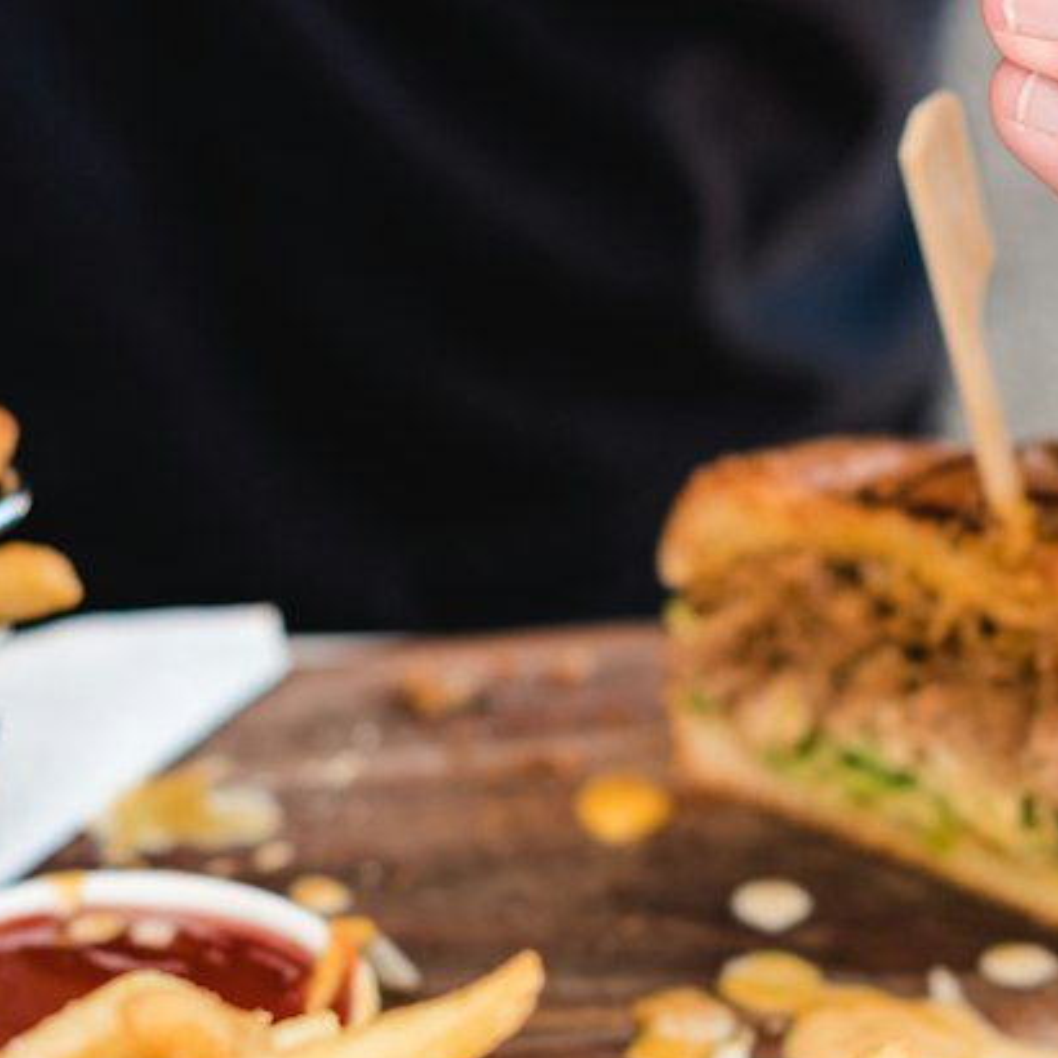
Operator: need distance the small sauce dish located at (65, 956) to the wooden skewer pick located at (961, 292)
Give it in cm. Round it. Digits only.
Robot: 15
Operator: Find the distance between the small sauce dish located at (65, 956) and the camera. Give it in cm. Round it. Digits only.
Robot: 66
